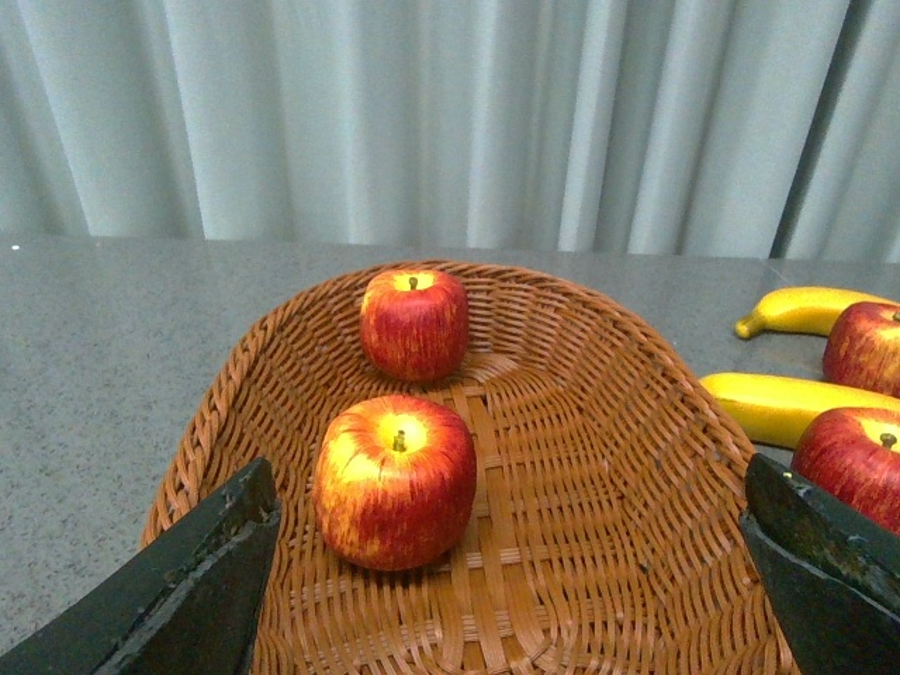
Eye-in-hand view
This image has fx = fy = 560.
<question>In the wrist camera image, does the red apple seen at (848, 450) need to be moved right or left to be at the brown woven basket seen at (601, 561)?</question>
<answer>left</answer>
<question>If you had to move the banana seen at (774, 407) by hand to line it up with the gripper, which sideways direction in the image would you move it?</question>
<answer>left</answer>
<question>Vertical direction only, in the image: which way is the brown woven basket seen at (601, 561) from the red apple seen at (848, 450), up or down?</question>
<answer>down</answer>
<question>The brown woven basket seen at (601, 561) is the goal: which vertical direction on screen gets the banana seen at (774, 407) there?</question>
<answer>down</answer>
